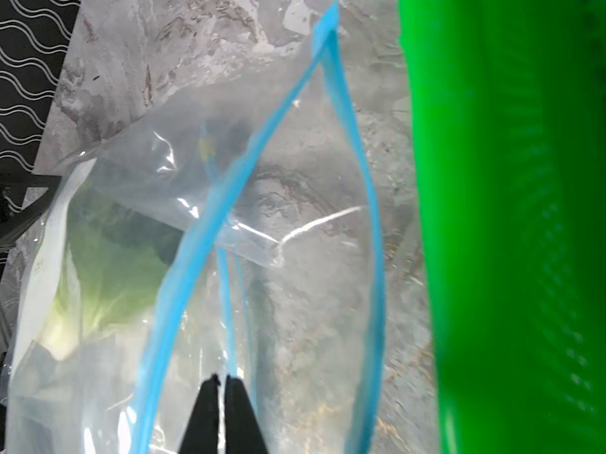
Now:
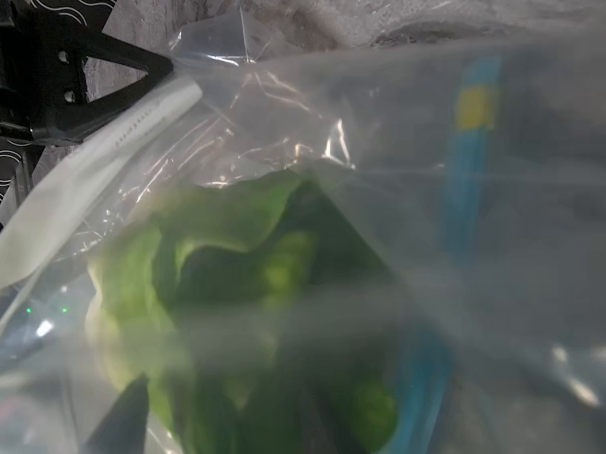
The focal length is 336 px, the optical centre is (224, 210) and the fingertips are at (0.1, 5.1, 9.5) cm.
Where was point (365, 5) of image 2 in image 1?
[173, 117]
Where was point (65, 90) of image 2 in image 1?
out of view
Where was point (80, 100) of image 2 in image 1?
[4, 219]
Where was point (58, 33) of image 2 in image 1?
out of view
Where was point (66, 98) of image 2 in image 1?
out of view
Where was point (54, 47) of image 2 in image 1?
out of view
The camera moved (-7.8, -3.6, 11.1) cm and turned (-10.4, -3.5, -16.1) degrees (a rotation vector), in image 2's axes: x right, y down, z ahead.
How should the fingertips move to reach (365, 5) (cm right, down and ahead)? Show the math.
In image 1: (173, 117)
Lens distortion: small
With the camera's turn undone = (173, 117) rotated by (10.4, 3.5, 16.1) degrees = (229, 40)
Disparity in x = 229 − 365 = -136 px
Pixels from centre = 229 − 224 = 5 px
Depth = (focal length × move right − pixels from centre × move ahead) / disparity = (336 × (-7.8) − 5 × 11.1) / (-136) = (-2620.8 − 55.5) / (-136) = -2676.3 / (-136) = 19.7 cm
Right of the camera ≈ 8.3 cm
Down from the camera ≈ -11.2 cm
From the fingertips = (right, down, depth) − fingertips = (8.3, -11.2, 19.7) − (0.1, 5.1, 9.5) = (8.2, -16.3, 10.2) cm
Between the fingers? no
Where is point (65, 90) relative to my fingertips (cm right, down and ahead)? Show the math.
In image 1: out of view, so can't triangulate
Estimated depth ≈ 20.1 cm
Right of the camera ≈ -9.5 cm
Down from the camera ≈ -6.7 cm
From the fingertips = (right, down, depth) − fingertips = (-9.5, -6.7, 20.1) − (0.1, 5.1, 9.5) = (-9.6, -11.8, 10.6) cm
Between the fingers? no
